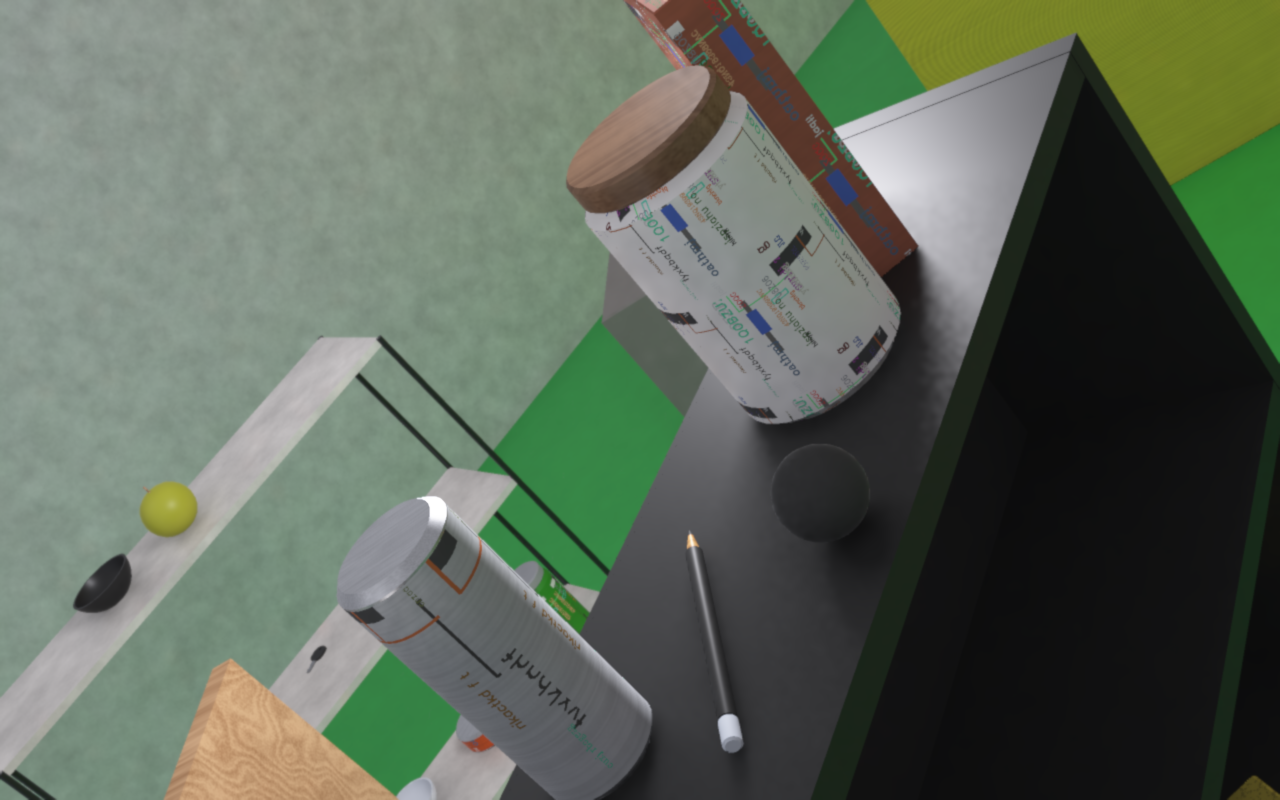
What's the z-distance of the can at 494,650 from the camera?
0.56m
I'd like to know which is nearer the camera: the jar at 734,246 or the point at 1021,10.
the jar at 734,246
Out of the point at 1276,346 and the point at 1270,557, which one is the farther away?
the point at 1276,346
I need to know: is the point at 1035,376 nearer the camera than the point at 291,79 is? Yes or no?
yes
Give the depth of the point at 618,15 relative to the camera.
4.44m
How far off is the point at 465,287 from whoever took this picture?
4.19m
